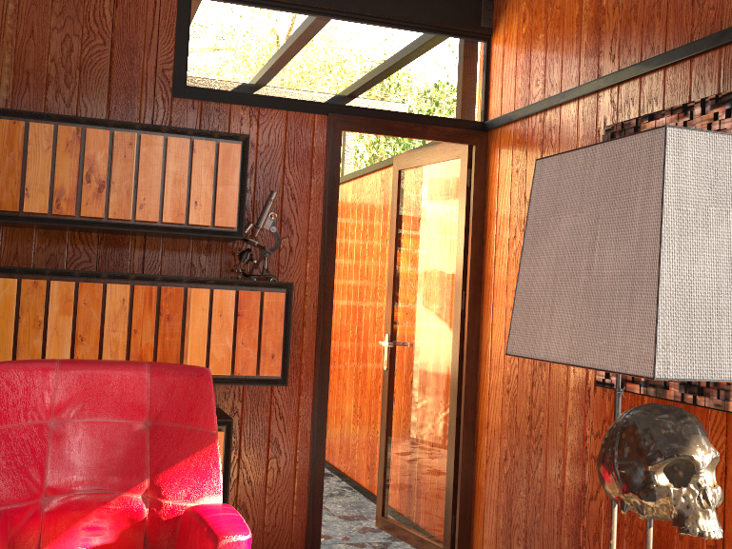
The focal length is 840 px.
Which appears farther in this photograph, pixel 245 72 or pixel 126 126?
pixel 245 72

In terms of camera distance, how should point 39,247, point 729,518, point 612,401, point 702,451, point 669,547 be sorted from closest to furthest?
1. point 702,451
2. point 729,518
3. point 669,547
4. point 612,401
5. point 39,247

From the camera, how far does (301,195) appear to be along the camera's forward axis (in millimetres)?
3495

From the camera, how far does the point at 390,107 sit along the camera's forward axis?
366 centimetres

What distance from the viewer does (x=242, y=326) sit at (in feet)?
10.1

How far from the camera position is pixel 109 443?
2217 mm

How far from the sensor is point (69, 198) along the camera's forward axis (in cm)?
289

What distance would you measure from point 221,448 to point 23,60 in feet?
5.38

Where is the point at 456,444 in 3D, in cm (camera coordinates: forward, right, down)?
(379, 40, 76)

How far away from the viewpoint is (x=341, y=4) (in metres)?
3.56

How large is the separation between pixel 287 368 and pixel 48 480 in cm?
119

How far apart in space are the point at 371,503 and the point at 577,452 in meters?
2.04

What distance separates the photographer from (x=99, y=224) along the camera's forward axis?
295 centimetres

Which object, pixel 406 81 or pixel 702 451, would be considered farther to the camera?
pixel 406 81

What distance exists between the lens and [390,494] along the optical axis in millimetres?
4246

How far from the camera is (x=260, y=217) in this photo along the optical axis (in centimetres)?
323

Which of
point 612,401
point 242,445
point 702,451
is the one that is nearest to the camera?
point 702,451

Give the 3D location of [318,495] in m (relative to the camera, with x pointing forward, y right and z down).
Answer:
(3.50, -0.20, 0.91)

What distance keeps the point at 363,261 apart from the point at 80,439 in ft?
10.6

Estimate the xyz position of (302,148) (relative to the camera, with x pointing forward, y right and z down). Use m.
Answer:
(3.50, -0.27, -0.52)

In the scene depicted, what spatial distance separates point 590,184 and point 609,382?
1827 mm

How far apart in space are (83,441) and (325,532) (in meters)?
2.21
